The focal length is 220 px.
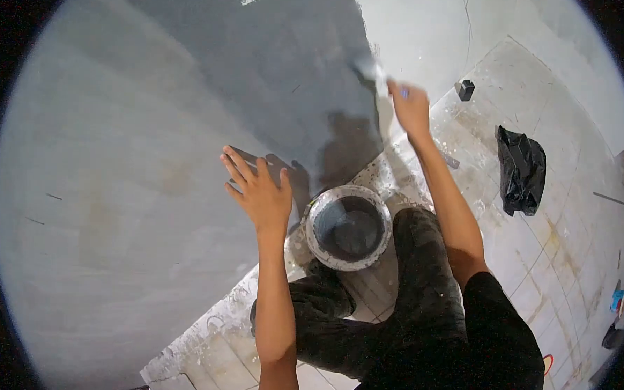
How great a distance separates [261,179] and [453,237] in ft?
1.216

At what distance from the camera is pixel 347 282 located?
0.781 m

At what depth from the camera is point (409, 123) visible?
0.335 meters

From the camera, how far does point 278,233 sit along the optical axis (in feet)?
1.184

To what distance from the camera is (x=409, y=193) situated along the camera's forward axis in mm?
834

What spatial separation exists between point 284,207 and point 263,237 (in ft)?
0.218

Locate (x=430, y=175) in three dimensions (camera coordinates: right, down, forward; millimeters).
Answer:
(210, -38, 339)

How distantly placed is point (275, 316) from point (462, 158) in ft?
3.002

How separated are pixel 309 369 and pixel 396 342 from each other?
57.7cm

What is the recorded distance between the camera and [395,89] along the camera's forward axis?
0.347 meters

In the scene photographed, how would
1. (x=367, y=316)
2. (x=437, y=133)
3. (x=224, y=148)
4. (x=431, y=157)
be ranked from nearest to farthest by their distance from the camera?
1. (x=431, y=157)
2. (x=224, y=148)
3. (x=367, y=316)
4. (x=437, y=133)

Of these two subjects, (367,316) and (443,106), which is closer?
(367,316)

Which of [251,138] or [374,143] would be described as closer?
[251,138]

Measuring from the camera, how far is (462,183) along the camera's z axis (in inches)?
28.98

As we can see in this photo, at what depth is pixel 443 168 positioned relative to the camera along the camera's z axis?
1.063 ft

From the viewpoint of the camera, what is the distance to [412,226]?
576 millimetres

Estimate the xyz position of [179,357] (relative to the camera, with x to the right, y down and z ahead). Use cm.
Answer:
(-91.6, 108.0, 92.3)

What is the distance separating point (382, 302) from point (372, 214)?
37.7 centimetres

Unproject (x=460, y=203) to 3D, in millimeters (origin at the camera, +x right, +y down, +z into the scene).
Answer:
(262, 12, 313)

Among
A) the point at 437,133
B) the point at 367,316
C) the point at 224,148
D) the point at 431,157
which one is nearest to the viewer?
the point at 431,157

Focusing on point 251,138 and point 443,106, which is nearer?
point 251,138

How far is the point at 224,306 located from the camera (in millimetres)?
953

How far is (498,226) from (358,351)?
29.28 inches
